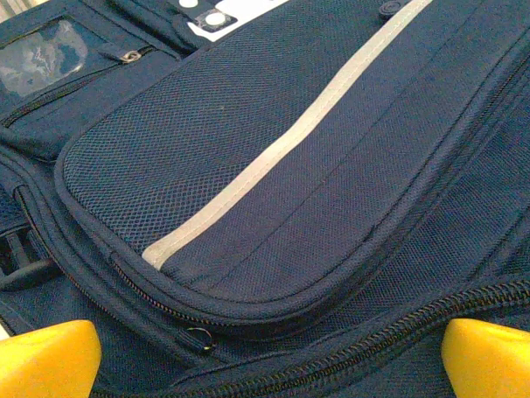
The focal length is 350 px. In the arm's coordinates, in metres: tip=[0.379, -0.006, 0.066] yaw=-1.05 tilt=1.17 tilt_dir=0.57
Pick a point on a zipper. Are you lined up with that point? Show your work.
Zipper: pixel (297, 380)
Going straight down, the gripper lands at: (272, 342)
Offset right in the image ≈ 0.006 m
Offset up in the image ≈ -0.009 m
Image right, in the arm's axes = (cos(yaw), sin(yaw)) = (cos(-1.05), sin(-1.05)) = (0.498, -0.867)
Image up, in the arm's axes = (-sin(yaw), cos(yaw)) = (0.867, 0.498)
Move = offset right * image right + offset up * image up = 0.006 * (0.498, -0.867) + (-0.009) * (0.867, 0.498) = (-0.005, -0.010) m
Target = tip + move = (0.379, -0.006) + (-0.005, -0.010) = (0.374, -0.016) m
Distance to move = sqrt((-0.005)^2 + (-0.010)^2) = 0.011 m
Lined up (within 0.02 m)? 0.011 < 0.02, so yes
